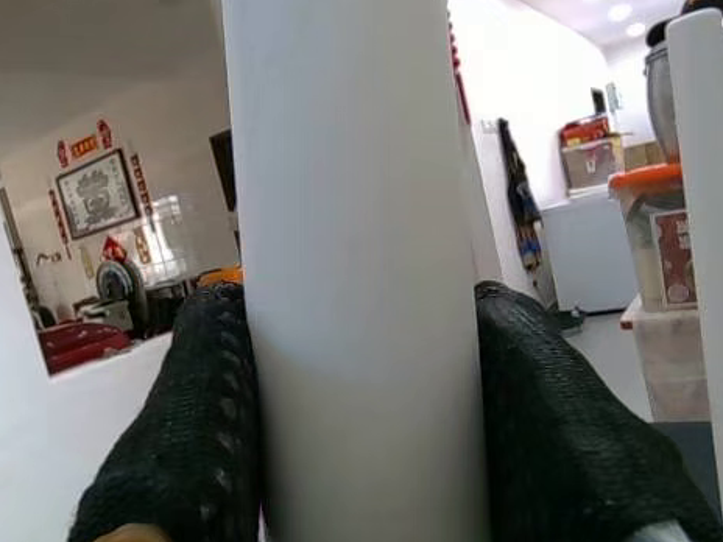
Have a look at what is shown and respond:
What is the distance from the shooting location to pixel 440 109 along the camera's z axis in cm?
7.7

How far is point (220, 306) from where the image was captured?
0.080 m

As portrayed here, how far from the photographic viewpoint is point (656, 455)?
6.0cm

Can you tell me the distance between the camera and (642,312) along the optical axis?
3.005 feet

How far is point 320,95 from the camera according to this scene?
7.4 centimetres

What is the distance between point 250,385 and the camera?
74mm

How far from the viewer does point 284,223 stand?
0.075 m

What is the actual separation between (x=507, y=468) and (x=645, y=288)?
0.919 metres

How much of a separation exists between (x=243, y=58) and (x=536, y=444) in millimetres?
56

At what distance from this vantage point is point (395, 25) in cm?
7.6

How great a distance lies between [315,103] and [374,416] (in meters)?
0.037

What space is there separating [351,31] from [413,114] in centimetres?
1.2

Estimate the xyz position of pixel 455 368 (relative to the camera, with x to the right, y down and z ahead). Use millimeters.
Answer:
(11, 12, 76)

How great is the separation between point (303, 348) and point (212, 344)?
11 mm

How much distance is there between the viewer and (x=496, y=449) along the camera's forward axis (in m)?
0.075

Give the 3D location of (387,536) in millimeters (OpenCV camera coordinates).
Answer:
(3, 32, 74)

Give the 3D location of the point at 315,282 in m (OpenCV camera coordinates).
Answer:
(-0.005, 0.001, 0.074)
